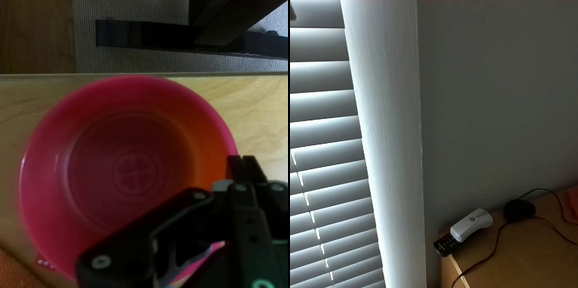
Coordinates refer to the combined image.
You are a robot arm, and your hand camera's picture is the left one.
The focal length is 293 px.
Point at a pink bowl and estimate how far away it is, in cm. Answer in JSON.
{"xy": [136, 172], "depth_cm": 19.1}
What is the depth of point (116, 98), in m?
0.17
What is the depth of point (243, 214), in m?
0.10
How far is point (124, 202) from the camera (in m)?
0.19
